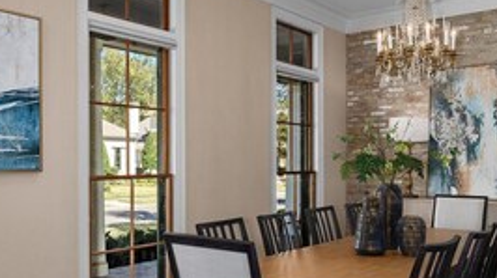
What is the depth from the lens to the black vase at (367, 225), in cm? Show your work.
Opposite edges: (369, 195), (369, 255)
Real size across the line of sight ≈ 36.9 cm
Apparent size = 255 - 195 = 60 px
Focal length ≈ 580 px
Distance = focal length × real size / apparent size = 580 × 36.9 / 60 = 356.7 cm
